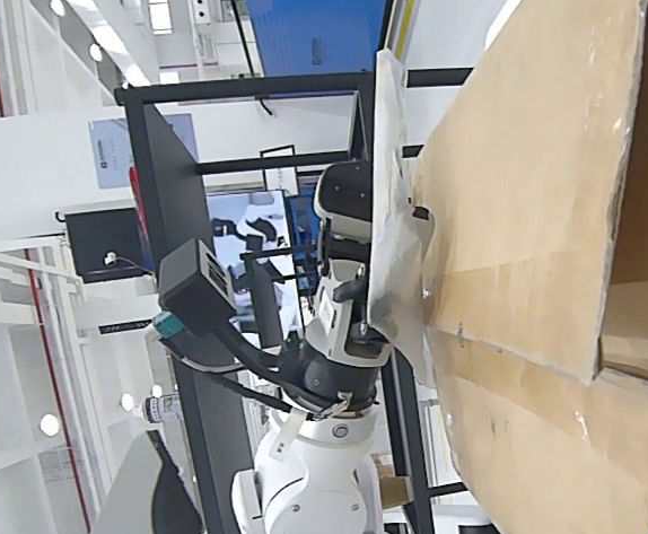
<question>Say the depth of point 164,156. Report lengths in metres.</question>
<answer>about 0.993 m</answer>
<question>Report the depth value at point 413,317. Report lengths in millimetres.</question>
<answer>about 358 mm</answer>
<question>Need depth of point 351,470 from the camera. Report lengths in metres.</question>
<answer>about 0.385 m</answer>
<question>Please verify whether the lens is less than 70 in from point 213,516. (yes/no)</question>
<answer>yes</answer>
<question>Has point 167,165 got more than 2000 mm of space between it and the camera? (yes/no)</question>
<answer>no</answer>
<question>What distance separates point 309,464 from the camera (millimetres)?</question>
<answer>about 381 mm</answer>
